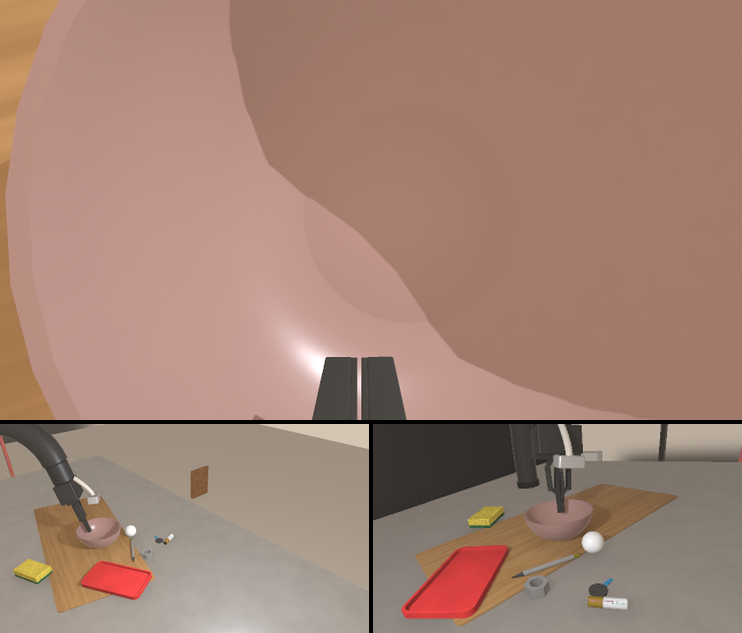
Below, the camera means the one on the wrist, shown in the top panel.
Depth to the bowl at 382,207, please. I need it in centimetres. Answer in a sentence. Looking through the camera, the bowl at 382,207 is about 13.3 cm away.
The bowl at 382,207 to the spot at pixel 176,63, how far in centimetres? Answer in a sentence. The bowl at 382,207 and the spot at pixel 176,63 are 6.0 cm apart.
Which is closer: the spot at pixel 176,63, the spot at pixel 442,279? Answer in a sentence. The spot at pixel 176,63 and the spot at pixel 442,279 differ in depth, and the closer of them is the spot at pixel 176,63.
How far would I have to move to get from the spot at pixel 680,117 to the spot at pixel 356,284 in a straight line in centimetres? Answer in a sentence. The spot at pixel 356,284 lies at a distance from the spot at pixel 680,117 of about 8.7 cm.
